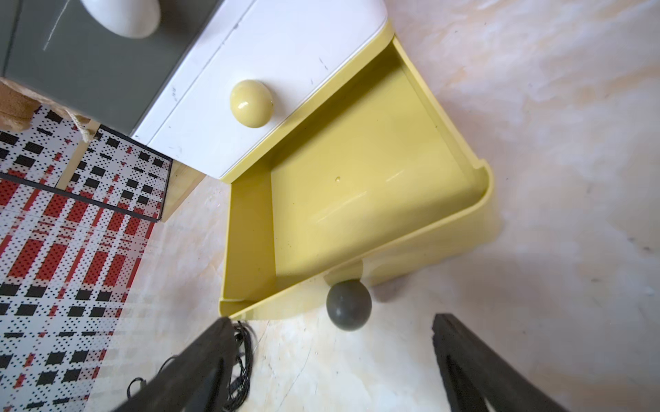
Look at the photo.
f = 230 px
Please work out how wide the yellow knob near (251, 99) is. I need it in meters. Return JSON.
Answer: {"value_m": 0.028}
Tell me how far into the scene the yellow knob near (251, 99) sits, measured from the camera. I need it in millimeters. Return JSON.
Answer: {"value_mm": 149}
